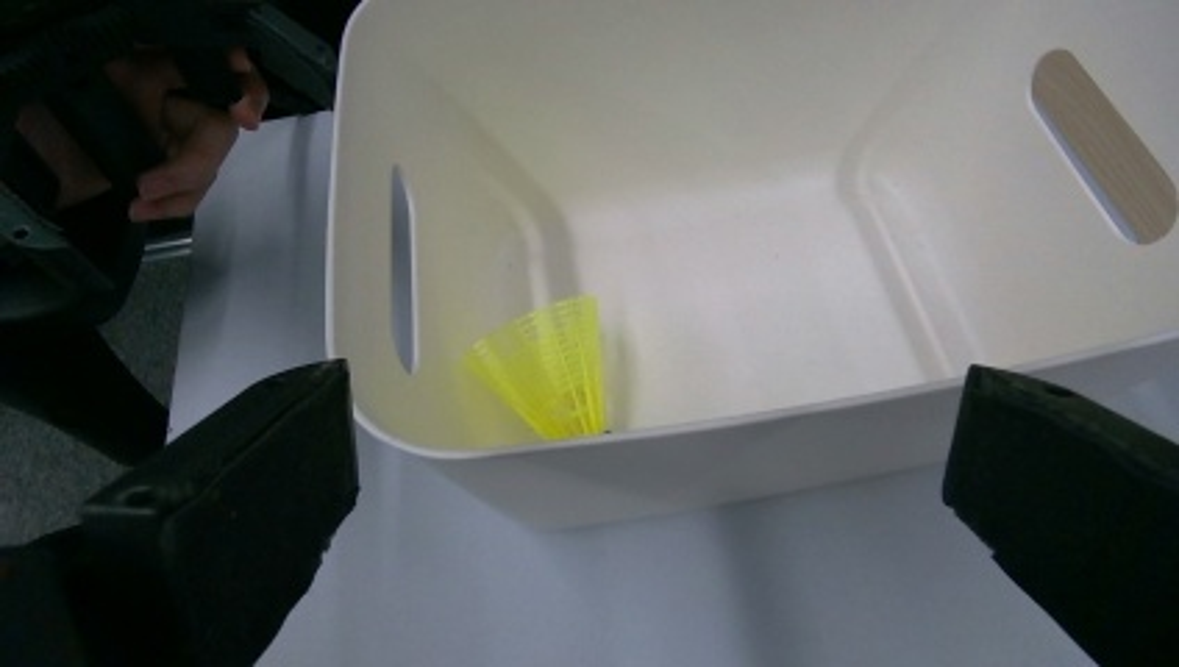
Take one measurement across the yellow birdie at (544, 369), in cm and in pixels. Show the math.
Physical size ≈ 5.4 cm
Endpoints: (475, 376), (603, 364)
Size in pixels = √((603 - 475)² + (376 - 364)²) = 129 px
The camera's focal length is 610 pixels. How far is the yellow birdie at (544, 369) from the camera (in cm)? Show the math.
Depth = focal length × physical size / size in pixels = 610 × 5.4 / 129 = 25.5 cm
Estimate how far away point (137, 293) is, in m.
1.16
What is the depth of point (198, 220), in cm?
35.8
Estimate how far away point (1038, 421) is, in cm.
7.1
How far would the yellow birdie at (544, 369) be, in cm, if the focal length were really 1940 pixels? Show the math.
Depth = focal length × physical size / size in pixels = 1940 × 5.4 / 129 = 81.2 cm
